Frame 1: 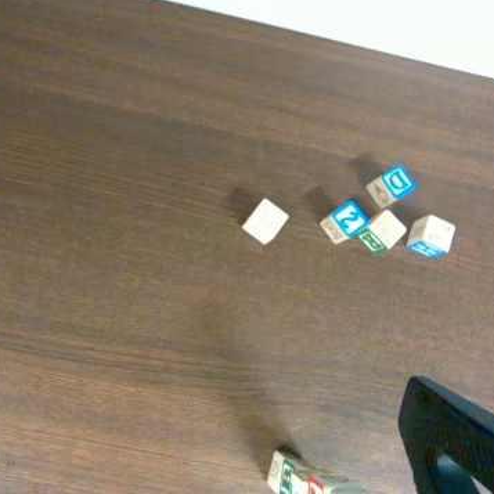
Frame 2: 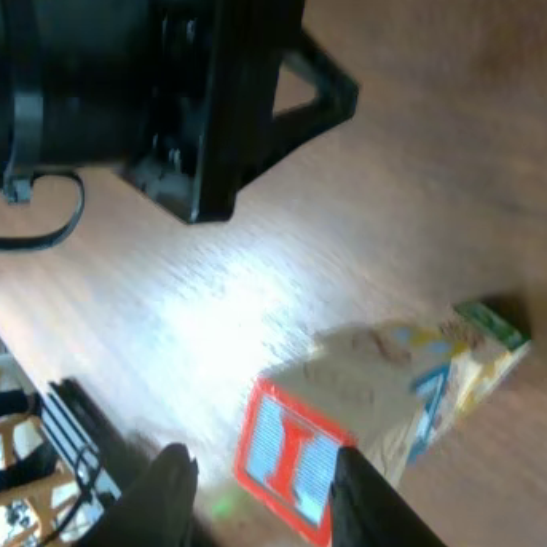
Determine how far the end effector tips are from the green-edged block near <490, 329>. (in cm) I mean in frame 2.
The fingertips are 15.0 centimetres from the green-edged block near <490, 329>.
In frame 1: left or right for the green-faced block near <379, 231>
Right, as far as I can tell.
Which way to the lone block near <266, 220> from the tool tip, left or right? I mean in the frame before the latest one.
Right, I think.
